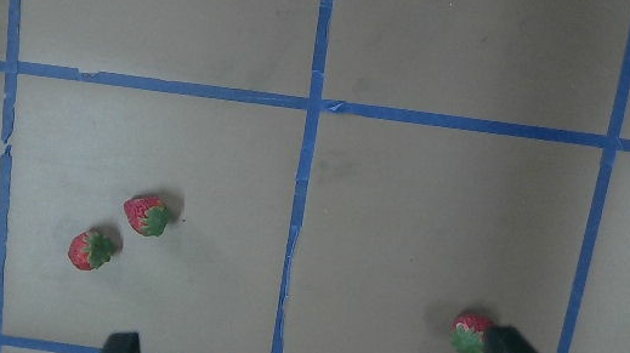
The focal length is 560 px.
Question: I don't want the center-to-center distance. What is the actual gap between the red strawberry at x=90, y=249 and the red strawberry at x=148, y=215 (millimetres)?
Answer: 27 millimeters.

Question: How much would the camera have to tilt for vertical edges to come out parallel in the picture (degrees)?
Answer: 77 deg.

